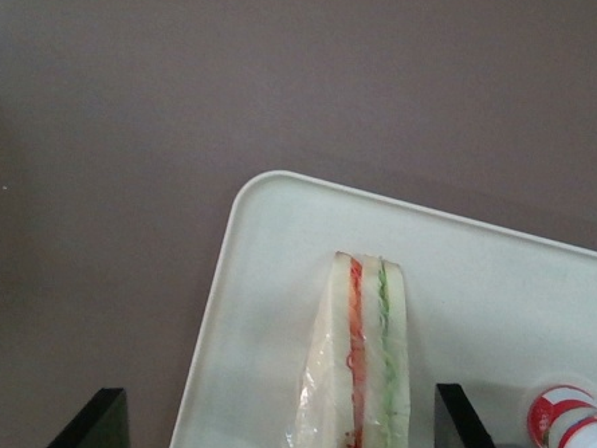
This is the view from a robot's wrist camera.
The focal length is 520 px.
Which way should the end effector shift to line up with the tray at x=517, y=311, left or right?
right
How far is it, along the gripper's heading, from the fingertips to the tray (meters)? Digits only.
0.183
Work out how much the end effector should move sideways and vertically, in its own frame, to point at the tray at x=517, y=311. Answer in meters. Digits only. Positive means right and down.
(0.150, 0.054)
